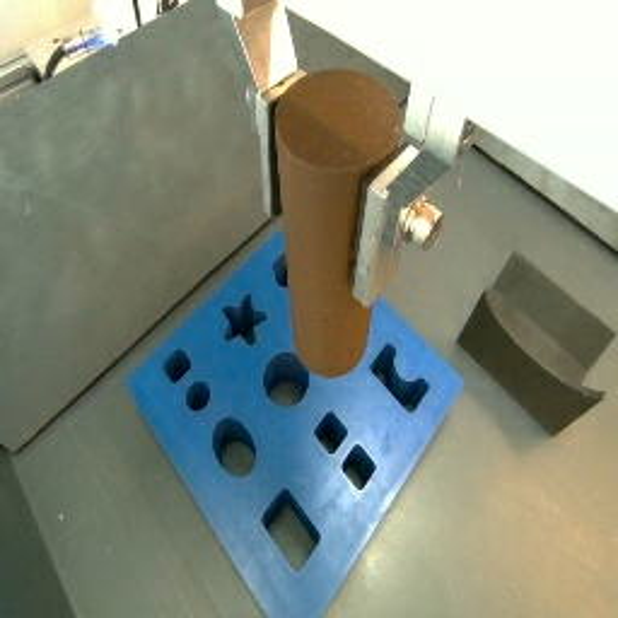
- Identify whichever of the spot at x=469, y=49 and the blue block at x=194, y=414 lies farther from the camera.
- The blue block at x=194, y=414.
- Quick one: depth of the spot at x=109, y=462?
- About 14.6 inches.
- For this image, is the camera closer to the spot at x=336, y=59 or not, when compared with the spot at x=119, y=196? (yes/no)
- No.
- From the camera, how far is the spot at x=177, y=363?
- About 14.8 inches.
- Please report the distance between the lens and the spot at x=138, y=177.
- About 15.5 inches.
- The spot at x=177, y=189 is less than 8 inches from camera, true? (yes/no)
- No.
